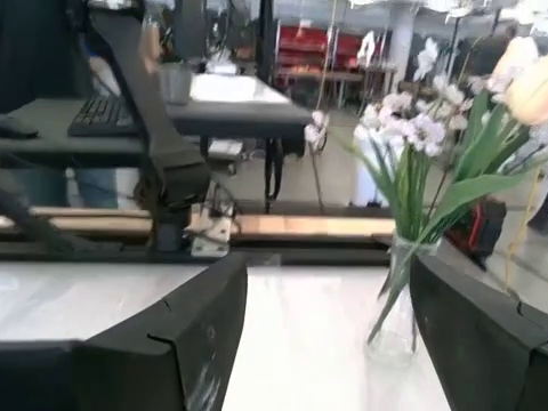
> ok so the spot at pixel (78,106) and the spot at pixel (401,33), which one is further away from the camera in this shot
the spot at pixel (401,33)
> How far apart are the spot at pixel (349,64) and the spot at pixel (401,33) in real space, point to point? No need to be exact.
63 centimetres
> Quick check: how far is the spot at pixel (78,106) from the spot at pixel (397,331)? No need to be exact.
112 centimetres
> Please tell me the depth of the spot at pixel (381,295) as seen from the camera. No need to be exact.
36 centimetres
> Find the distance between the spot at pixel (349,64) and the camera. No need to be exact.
390 centimetres
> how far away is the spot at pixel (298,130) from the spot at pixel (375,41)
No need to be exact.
344 centimetres
